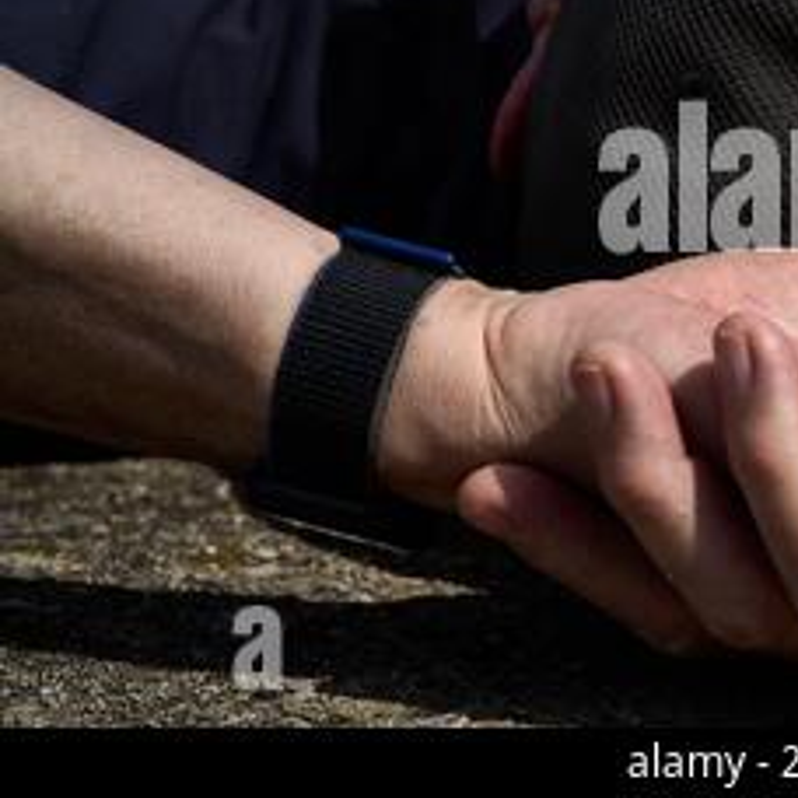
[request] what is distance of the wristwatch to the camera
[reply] 86.6 cm.
